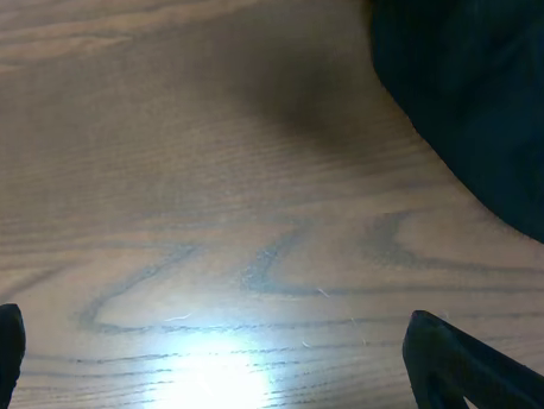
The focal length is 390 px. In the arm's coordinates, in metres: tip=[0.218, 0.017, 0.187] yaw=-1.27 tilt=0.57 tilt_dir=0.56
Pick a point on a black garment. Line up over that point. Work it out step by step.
Black garment: at (486, 51)
Going straight down, the gripper lands at: (258, 275)
Gap right in the picture ~ 0.154 m
Gap up in the picture ~ 0.151 m
Picture right, in the arm's axes = (cos(yaw), sin(yaw)) = (cos(-1.27), sin(-1.27)) = (0.296, -0.955)
Picture up, in the arm's axes = (-sin(yaw), cos(yaw)) = (0.955, 0.296)
Move = gap right * picture right + gap up * picture up = 0.154 * (0.296, -0.955) + 0.151 * (0.955, 0.296) = (0.190, -0.102) m
Goal = tip + move = (0.218, 0.017) + (0.190, -0.102) = (0.408, -0.085) m
Distance to move = sqrt(0.190**2 + (-0.102)**2) = 0.216 m
Lined up before moving (within 0.02 m)? 0.216 >= 0.02, so no
